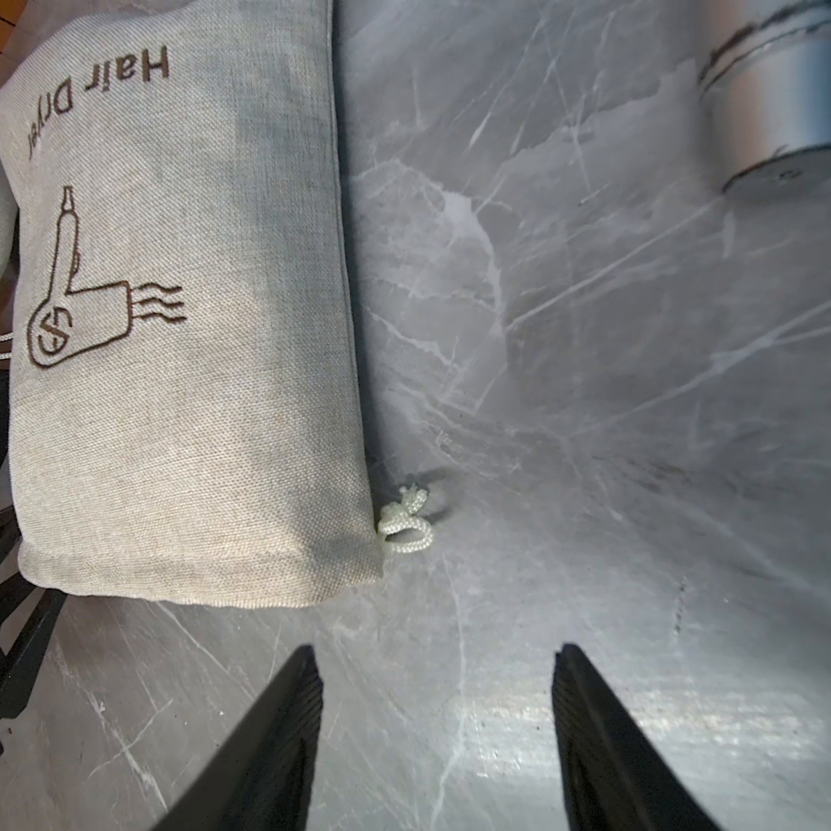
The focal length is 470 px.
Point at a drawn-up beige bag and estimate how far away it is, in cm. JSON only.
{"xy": [190, 474], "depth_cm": 15.4}
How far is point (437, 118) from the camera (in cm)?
17.0
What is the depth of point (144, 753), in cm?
28.0
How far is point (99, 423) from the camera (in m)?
0.16
